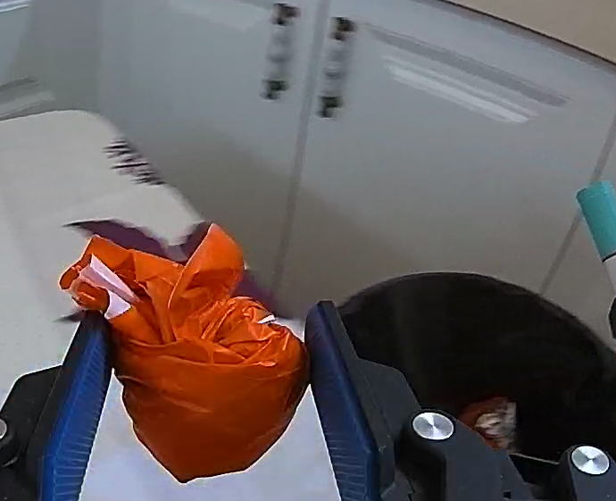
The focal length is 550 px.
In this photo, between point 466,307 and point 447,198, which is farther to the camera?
point 447,198

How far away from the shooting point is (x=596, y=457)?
0.245 ft

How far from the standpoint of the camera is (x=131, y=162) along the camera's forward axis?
14.73 inches

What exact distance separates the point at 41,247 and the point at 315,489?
198mm

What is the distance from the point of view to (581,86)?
0.46 meters

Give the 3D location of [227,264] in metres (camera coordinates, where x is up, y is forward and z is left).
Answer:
(-0.003, 0.116, 0.017)

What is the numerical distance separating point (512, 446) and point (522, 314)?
12.3cm

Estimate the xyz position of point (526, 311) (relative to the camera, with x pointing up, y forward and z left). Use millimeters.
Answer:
(-55, 447, -190)

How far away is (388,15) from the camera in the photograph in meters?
0.53

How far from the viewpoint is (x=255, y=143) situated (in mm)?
708

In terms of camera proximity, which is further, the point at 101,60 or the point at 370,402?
the point at 101,60

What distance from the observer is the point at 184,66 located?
715 mm

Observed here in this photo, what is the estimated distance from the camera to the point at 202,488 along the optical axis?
0.20 metres

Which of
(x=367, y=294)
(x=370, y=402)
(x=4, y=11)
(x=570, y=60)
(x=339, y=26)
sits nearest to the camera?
(x=370, y=402)

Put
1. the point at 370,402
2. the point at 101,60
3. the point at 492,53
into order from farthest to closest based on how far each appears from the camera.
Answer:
the point at 101,60
the point at 492,53
the point at 370,402

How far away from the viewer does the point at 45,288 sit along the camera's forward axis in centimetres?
26.1

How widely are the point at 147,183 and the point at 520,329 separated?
0.33 meters

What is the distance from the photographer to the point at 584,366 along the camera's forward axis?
16.16 inches

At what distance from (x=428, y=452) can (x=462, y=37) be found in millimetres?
505

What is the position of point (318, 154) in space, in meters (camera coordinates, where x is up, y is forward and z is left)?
(0.117, 0.665, -0.014)

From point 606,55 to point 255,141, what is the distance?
451 mm

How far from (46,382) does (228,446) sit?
0.127 feet

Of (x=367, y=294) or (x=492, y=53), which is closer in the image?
(x=367, y=294)
